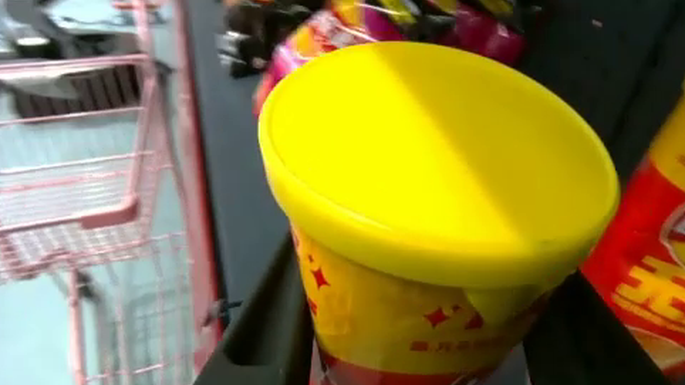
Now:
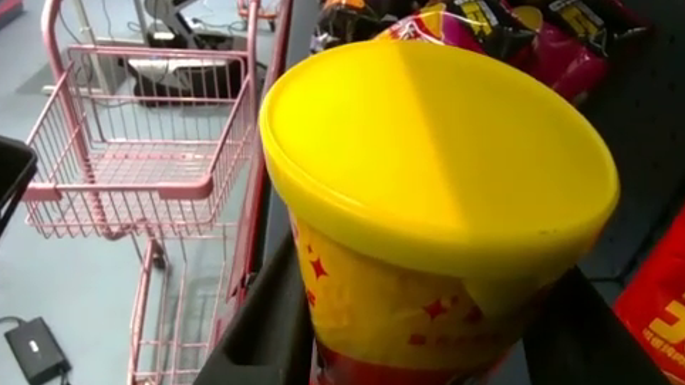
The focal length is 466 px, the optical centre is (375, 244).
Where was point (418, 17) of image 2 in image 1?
[336, 11]
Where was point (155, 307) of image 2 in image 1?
[93, 339]
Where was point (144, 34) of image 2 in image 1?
[7, 42]
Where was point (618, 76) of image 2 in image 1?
[534, 48]
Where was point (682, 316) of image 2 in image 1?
[644, 278]
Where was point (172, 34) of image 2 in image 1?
[45, 39]
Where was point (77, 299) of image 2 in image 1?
out of view
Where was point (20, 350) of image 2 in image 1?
out of view
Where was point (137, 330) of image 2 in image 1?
[78, 367]
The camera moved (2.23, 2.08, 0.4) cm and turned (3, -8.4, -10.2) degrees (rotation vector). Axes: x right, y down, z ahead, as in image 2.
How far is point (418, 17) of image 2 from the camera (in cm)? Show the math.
In image 1: (336, 11)
Lens distortion: small
Corrected for the turn = (336, 11) rotated by (-3, 8.4, 10.2) degrees = (443, 43)
Disparity in y = 43 - 17 = 26 px
Pixels from centre = 43 - 244 = -201 px
Depth = (focal length * move down - pixels from centre * move ahead) / disparity = (466 * 2.08 - (-201) * 0.4) / 26 = (969.28 - (-80.4)) / 26 = 1049.68 / 26 = 40.4 cm
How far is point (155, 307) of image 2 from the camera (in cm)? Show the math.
In image 1: (93, 339)
Lens distortion: small
Corrected for the turn = (93, 339) rotated by (-3, 8.4, 10.2) degrees = (164, 314)
Disparity in x = 164 - 155 = 9 px, too small to triangulate
Depth ≈ 143.9 cm
